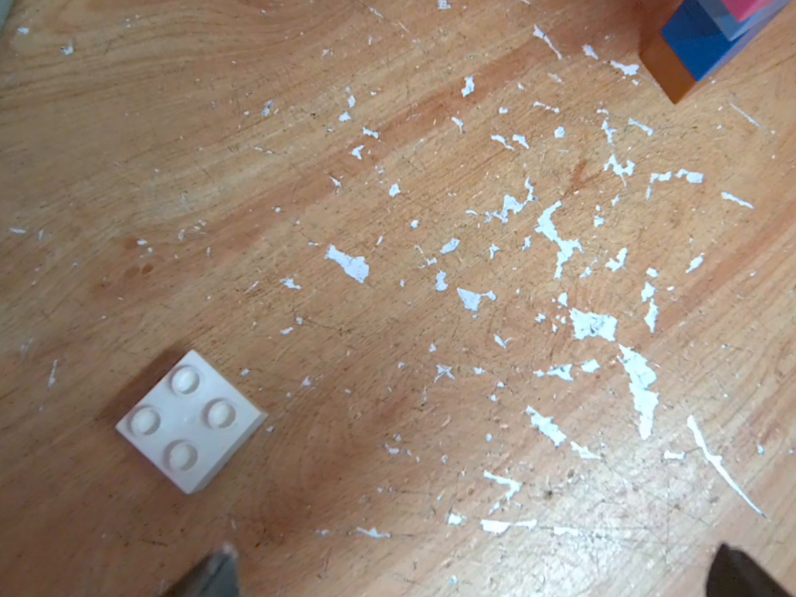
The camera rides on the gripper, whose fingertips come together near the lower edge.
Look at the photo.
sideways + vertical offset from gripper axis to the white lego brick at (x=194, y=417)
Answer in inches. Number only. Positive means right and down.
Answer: [-3.6, 1.1]
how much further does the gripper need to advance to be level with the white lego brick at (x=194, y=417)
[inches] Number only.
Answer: 2.9
